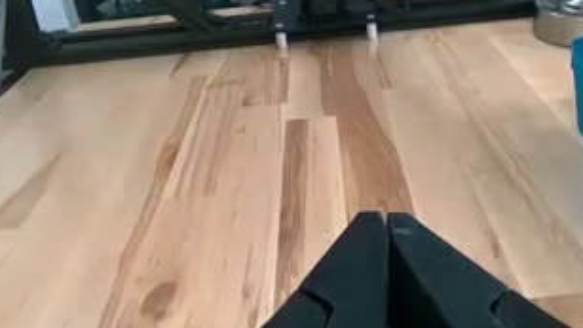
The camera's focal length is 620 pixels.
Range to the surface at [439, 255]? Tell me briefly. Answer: The camera is 3.4 in from the surface at [439, 255].
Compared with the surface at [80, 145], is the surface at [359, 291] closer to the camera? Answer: Yes.
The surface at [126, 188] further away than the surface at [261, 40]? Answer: No.
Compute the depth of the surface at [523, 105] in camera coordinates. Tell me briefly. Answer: Estimated at 20.2 in.
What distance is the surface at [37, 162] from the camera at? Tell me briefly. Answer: The surface at [37, 162] sits about 21.1 in away.
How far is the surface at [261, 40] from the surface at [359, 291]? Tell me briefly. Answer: My estimate is 27.3 in.
